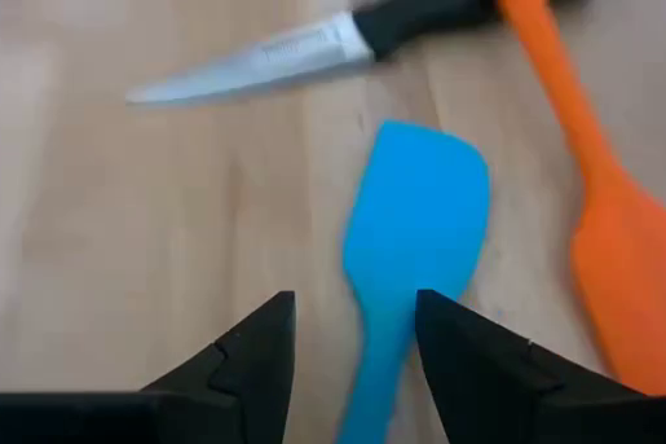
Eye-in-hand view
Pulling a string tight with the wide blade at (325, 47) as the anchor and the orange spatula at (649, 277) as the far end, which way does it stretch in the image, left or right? right
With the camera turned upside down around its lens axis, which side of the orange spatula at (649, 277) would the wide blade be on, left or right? right
